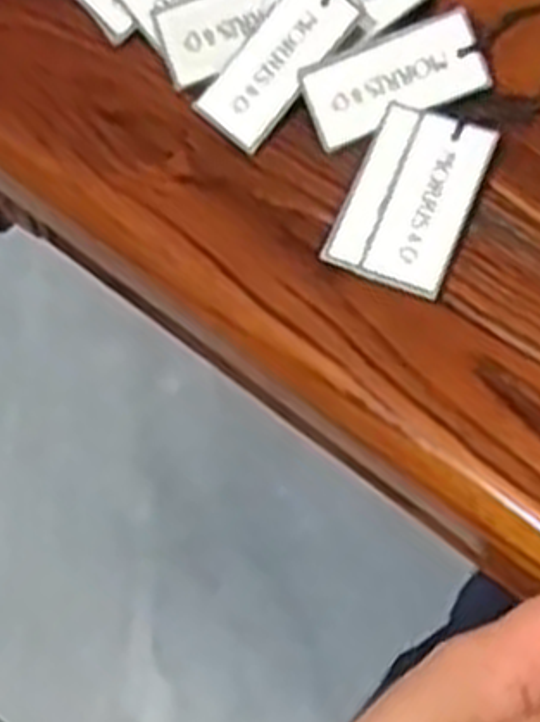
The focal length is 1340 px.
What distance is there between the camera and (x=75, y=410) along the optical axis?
47.17 inches

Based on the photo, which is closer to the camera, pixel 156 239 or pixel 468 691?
pixel 468 691

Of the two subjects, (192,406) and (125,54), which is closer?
(125,54)

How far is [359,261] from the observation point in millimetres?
416

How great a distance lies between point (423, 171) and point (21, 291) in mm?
847

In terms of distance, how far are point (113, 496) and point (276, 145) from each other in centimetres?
77.5

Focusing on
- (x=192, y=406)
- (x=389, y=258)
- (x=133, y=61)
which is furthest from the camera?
(x=192, y=406)

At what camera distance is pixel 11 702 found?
3.692 ft

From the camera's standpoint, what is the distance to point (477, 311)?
1.338 ft

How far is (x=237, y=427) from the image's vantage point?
119.3 cm

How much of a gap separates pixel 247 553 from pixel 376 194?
0.761 metres

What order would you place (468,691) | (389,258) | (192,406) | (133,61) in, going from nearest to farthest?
(468,691) < (389,258) < (133,61) < (192,406)

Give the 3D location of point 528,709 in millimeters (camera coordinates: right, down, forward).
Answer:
(60, 81, 302)

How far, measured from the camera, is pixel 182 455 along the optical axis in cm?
118.5

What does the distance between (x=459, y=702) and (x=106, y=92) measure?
0.794ft

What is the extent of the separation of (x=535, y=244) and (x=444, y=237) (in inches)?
1.12

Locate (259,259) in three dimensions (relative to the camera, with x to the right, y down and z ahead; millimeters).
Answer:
(-3, -30, 418)

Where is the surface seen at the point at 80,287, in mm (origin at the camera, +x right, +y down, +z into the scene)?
(-168, -63, 1224)

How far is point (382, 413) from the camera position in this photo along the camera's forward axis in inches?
15.26

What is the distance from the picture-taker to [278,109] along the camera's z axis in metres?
0.441

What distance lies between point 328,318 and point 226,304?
31mm

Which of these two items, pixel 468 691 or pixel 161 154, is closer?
pixel 468 691

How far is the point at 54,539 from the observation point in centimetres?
116.7
